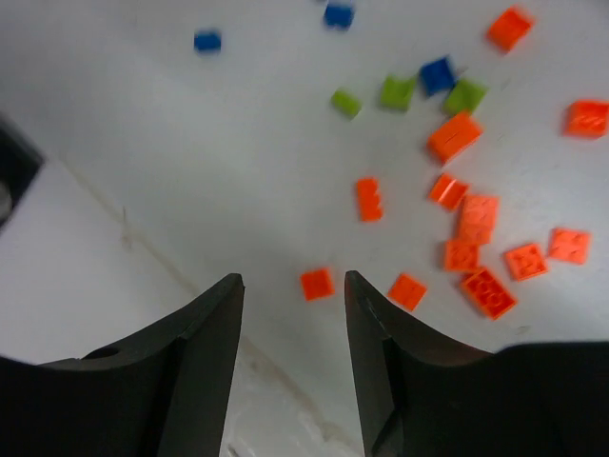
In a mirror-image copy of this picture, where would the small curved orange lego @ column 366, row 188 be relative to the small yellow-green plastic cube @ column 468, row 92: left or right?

right

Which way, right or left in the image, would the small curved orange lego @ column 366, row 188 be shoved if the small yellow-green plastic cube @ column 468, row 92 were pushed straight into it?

left

